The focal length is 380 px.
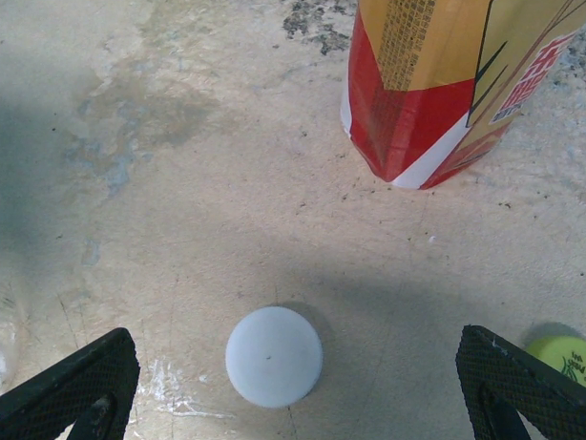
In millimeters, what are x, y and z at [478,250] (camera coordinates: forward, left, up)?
(172, -86, -14)

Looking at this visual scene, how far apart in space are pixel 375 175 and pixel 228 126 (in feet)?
0.276

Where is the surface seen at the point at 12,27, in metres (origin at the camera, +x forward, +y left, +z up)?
(0.243, 0.184, 0.127)

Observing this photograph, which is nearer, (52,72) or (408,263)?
(408,263)

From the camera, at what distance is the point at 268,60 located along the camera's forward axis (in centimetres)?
22.1

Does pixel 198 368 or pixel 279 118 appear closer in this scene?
pixel 198 368

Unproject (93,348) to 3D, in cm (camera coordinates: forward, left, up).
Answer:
(7.9, 4.3, -2.8)

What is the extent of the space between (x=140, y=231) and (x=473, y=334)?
0.155 metres

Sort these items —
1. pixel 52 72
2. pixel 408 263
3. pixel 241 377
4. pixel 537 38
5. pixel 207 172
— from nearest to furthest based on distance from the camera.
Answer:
pixel 537 38 → pixel 241 377 → pixel 408 263 → pixel 207 172 → pixel 52 72

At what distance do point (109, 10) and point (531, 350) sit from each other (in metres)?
0.306

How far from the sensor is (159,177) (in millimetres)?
196

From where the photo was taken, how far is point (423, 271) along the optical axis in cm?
17.0

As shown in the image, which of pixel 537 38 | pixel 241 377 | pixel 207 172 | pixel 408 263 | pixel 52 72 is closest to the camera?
pixel 537 38

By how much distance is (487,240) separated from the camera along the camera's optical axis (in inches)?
6.84

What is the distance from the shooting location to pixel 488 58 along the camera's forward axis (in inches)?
4.12

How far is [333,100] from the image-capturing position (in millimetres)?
207

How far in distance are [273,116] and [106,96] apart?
10.1 centimetres

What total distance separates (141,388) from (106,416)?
3.32 inches

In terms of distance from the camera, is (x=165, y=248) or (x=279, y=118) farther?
(x=279, y=118)

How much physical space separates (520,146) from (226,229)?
6.11 inches

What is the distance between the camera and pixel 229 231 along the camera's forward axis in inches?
7.19

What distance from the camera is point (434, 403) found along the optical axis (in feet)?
0.494

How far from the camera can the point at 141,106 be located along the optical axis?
0.701 ft
